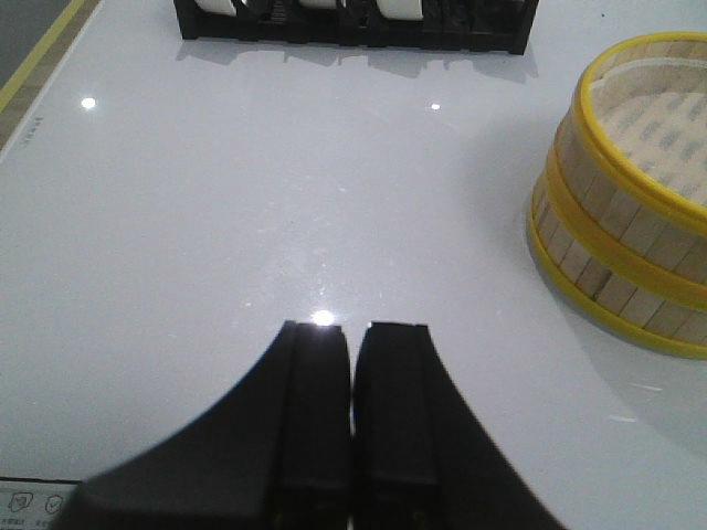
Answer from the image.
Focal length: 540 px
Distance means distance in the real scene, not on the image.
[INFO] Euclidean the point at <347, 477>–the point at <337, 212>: 40.4 cm
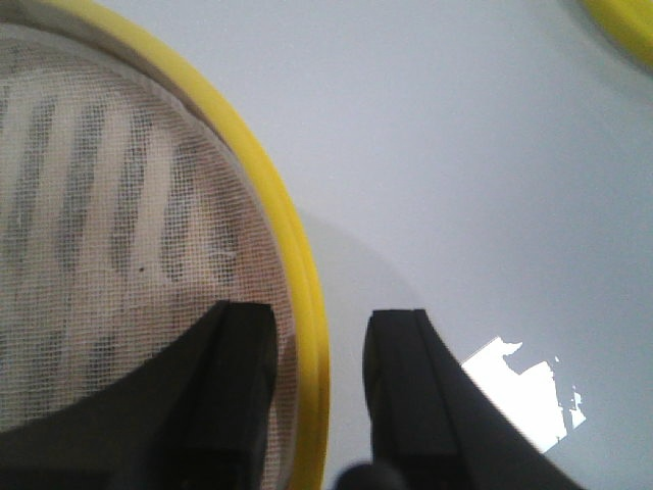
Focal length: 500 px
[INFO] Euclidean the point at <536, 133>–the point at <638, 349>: 11.7 cm
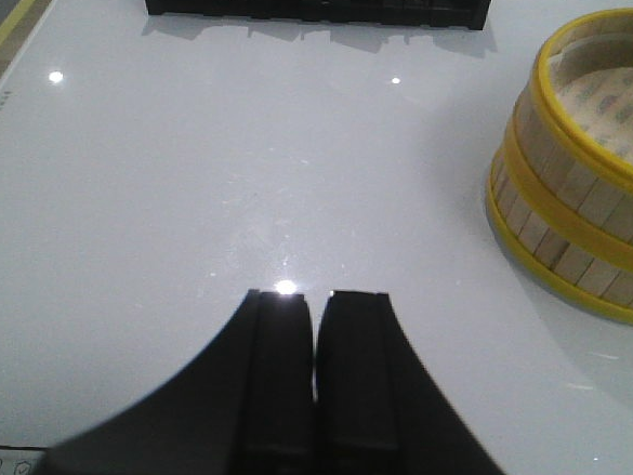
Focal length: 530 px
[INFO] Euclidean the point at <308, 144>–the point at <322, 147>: 1.4 cm
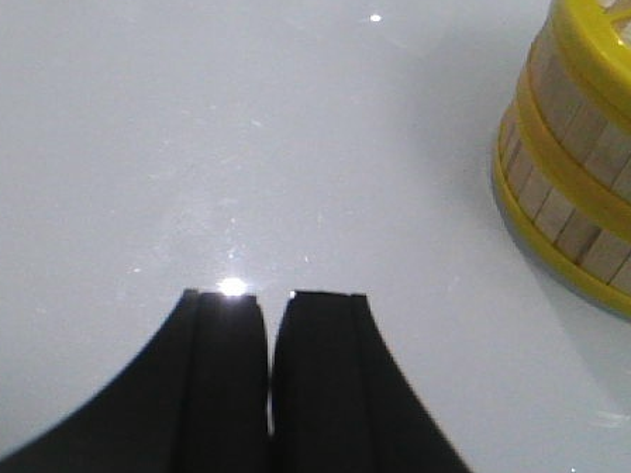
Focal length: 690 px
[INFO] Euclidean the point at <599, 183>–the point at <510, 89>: 17.5 cm
